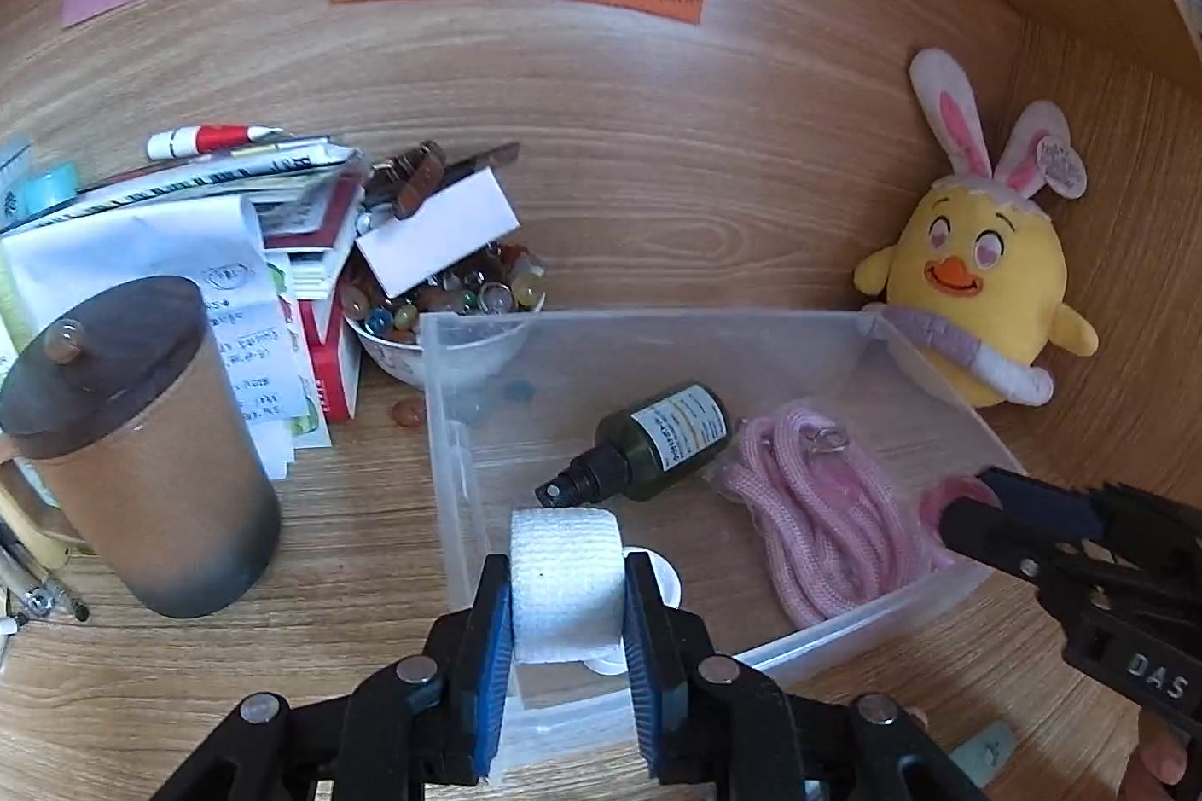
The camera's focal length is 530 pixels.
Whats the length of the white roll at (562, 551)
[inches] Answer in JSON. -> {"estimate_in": 1.4}
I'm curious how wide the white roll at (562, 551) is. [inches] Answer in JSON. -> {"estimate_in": 0.9}
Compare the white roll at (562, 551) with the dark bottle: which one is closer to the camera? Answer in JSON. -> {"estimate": "white roll"}
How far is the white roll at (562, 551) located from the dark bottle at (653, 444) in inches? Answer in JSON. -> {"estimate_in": 4.3}
